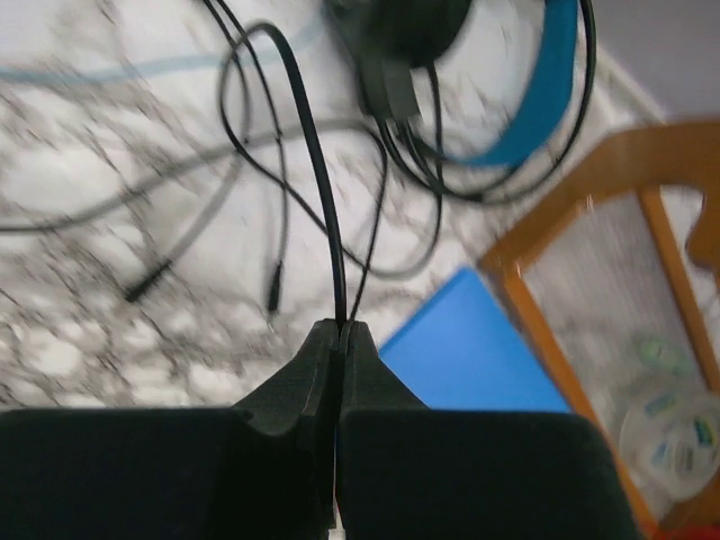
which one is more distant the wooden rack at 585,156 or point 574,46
The wooden rack at 585,156
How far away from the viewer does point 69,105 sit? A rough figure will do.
Around 23 cm
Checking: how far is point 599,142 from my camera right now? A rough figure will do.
Around 39 cm
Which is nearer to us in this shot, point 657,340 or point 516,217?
Point 516,217
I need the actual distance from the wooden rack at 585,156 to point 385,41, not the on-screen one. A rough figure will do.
Around 24 cm
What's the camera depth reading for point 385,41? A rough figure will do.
Around 23 cm
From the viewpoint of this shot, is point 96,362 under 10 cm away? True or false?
False
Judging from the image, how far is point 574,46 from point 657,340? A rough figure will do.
Around 31 cm
